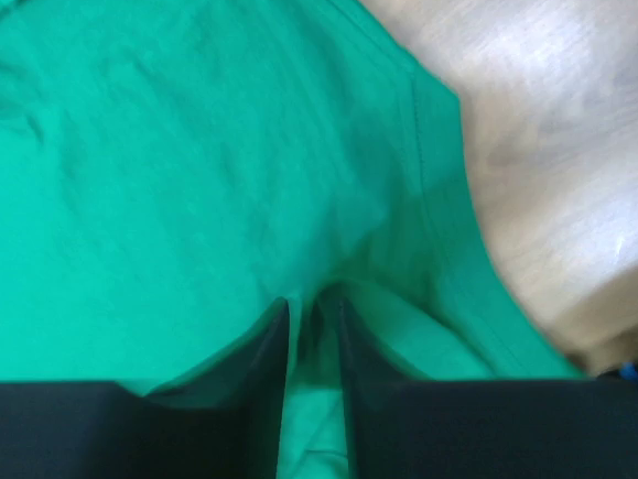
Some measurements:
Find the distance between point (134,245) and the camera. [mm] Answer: About 251 mm.
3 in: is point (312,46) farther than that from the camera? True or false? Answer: True.
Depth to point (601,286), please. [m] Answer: About 0.176 m.
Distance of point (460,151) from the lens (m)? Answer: About 0.180 m.
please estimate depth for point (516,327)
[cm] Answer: About 18.9 cm.
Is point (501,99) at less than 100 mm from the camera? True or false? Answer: False.
